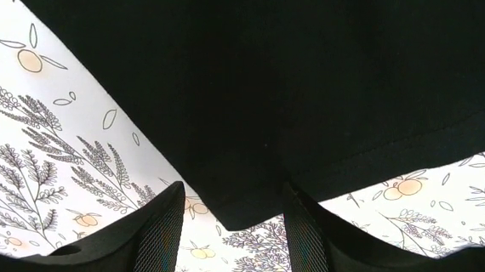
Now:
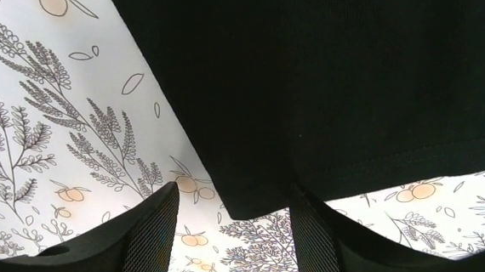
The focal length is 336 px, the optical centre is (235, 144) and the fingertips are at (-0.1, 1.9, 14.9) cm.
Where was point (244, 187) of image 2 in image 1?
[229, 199]
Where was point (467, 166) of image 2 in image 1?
[443, 156]
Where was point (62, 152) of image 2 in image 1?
[69, 184]
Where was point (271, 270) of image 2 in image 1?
out of view
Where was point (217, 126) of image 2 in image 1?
[189, 146]
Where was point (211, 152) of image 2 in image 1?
[192, 170]
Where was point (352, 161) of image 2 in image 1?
[324, 164]
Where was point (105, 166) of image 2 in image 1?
[107, 192]
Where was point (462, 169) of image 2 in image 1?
[439, 160]
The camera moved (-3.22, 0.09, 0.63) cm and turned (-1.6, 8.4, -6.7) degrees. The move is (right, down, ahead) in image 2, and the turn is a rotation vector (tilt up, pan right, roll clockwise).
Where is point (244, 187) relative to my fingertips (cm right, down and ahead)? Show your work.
In image 1: (229, 199)
Lens distortion: small
With the camera's turn undone = (229, 199) rotated by (1.6, -8.4, 6.7) degrees = (174, 186)
Shift in x = 174 - 244 = -70 px
Pixels from centre = 174 - 235 = -61 px
Depth = (focal length * move right - pixels from centre * move ahead) / shift = (336 * (-3.22) - (-61) * 0.63) / (-70) = (-1081.92 - (-38.43)) / (-70) = -1043.49 / (-70) = 14.9 cm
Right of the camera = (x - centre x) * depth / focal length = (244 - 235) * 14.9 / 336 = 0.4 cm
Down from the camera = (y - centre y) * depth / focal length = (187 - 144) * 14.9 / 336 = 1.9 cm
Offset = (right, down, depth) - fingertips = (0.4, 1.9, 14.9) - (-0.1, 1.9, 14.9) = (0.5, 0.0, 0.0) cm
Between the fingers? yes
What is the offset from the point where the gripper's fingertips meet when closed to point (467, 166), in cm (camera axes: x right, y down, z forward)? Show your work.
In image 1: (443, 156)
Lens distortion: small
With the camera's turn undone = (443, 156) rotated by (1.6, -8.4, 6.7) degrees = (378, 166)
Shift in x = 378 - 467 = -89 px
Pixels from centre = 378 - 235 = 143 px
Depth = (focal length * move right - pixels from centre * move ahead) / shift = (336 * (-3.22) - 143 * 0.63) / (-89) = (-1081.92 - 90.09) / (-89) = -1172.01 / (-89) = 13.2 cm
Right of the camera ~ 9.3 cm
Down from the camera ~ 0.8 cm
Offset = (right, down, depth) - fingertips = (9.3, 0.8, 13.2) - (-0.1, 1.9, 14.9) = (9.4, -1.1, -1.7) cm
Between the fingers? no
